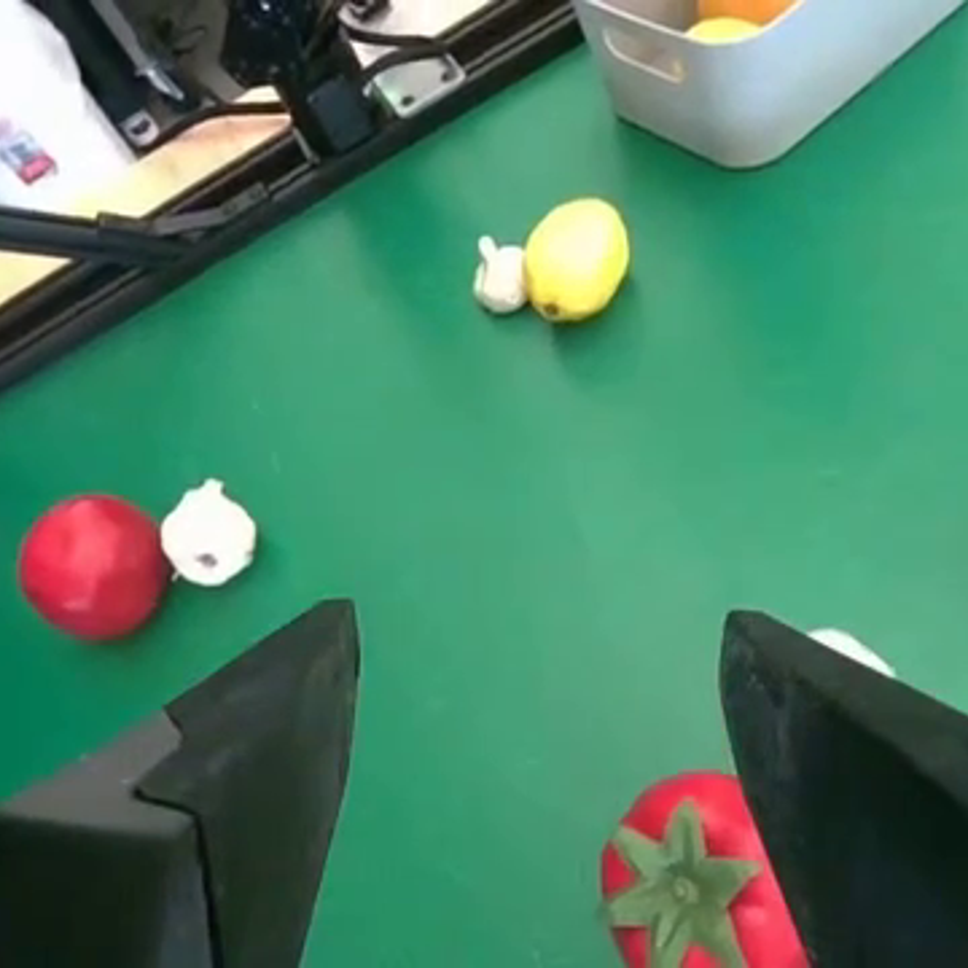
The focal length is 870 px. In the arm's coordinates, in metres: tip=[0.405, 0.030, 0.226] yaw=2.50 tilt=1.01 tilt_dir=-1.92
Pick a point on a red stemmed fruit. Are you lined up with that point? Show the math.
Red stemmed fruit: pixel (703, 875)
Where the gripper would land if it went straight down: (784, 903)
Gap right in the picture ≈ -0.014 m
Gap up in the picture ≈ -0.001 m
Picture right, in the arm's axes = (cos(yaw), sin(yaw)) = (cos(2.50), sin(2.50)) = (-0.801, 0.598)
Picture up, in the arm's axes = (-sin(yaw), cos(yaw)) = (-0.598, -0.801)
Move = gap right × picture right + gap up × picture up = -0.014 × (-0.801, 0.598) + (-0.001) × (-0.598, -0.801) = (0.012, -0.008) m
Target = tip + move = (0.405, 0.030) + (0.012, -0.008) = (0.417, 0.022) m
Length of the move = √(0.012² + (-0.008)²) = 0.014 m
Lined up (within 0.02 m)? 0.014 < 0.02, so yes
